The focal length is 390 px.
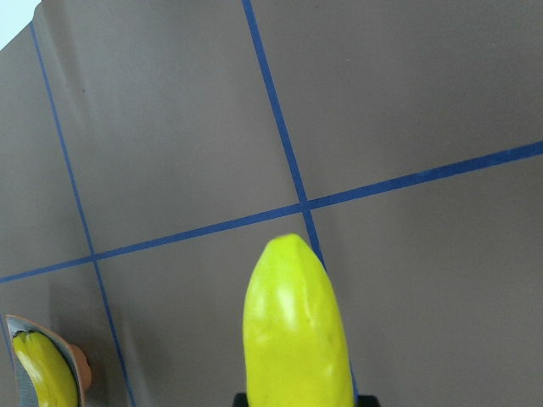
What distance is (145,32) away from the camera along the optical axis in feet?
1.65

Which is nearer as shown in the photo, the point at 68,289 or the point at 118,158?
the point at 118,158

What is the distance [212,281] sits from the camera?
507mm

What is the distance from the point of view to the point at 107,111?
1.859 ft

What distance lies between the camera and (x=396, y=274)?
0.38 m

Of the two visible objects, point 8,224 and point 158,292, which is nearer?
point 158,292

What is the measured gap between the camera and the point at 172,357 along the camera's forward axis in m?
0.57

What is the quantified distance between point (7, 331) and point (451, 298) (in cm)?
90.8

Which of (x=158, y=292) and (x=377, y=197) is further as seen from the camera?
(x=158, y=292)

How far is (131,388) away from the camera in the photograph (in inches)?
25.00

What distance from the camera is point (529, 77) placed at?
301 mm

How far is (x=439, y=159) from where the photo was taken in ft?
1.13

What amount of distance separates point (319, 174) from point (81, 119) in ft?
1.34

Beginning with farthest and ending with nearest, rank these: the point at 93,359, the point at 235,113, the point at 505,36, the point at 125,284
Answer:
the point at 93,359, the point at 125,284, the point at 235,113, the point at 505,36

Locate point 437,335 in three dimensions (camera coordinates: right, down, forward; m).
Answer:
(0.155, 0.125, 0.366)

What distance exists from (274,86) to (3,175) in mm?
626

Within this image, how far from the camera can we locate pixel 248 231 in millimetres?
465

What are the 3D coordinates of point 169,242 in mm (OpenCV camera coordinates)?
(-141, 56, 540)

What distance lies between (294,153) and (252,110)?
0.233ft

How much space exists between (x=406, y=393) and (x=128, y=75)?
51.0 cm

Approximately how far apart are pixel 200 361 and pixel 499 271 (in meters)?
0.39

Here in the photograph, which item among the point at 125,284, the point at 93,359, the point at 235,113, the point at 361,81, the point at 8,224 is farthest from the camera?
the point at 8,224

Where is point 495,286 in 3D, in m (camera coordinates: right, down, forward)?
(0.192, 0.072, 0.334)
